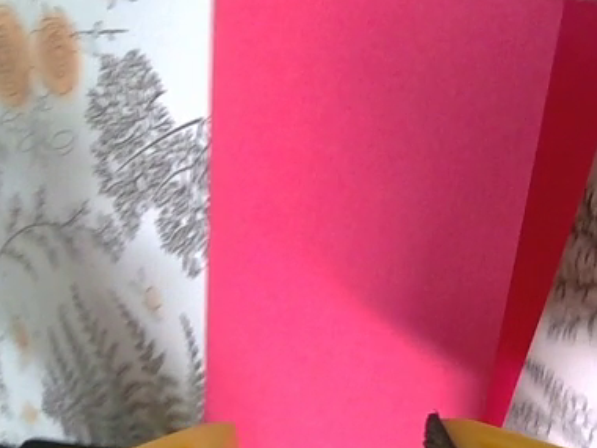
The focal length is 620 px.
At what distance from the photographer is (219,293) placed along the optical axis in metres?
0.161

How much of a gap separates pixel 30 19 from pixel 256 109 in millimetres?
132

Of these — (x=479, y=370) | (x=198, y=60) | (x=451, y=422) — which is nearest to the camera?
(x=451, y=422)

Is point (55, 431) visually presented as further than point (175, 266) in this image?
Yes

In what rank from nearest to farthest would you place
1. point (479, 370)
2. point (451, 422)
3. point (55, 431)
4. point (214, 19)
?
point (451, 422) → point (479, 370) → point (214, 19) → point (55, 431)

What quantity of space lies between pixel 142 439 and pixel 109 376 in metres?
0.027

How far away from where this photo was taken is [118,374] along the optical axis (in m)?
0.234

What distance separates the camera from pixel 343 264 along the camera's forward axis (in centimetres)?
12.6

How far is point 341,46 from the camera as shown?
0.370ft

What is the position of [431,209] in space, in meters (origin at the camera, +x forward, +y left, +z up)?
(0.106, -0.023, 0.003)

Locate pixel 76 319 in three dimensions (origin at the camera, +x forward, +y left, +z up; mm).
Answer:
(250, 89, -38)

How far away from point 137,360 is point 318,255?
0.387 ft

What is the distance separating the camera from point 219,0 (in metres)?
0.134

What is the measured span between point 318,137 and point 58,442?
160 mm

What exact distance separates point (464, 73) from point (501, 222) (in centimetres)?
2.5

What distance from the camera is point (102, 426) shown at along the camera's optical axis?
0.836ft

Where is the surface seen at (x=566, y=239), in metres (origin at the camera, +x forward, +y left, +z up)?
(0.102, -0.045, -0.003)

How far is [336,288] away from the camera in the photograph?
12.9 cm

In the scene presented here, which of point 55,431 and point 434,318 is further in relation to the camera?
point 55,431

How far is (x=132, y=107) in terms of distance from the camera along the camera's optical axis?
18.9 cm

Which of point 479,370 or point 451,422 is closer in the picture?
point 451,422

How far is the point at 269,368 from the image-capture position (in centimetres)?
15.4

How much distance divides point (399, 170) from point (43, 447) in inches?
6.79
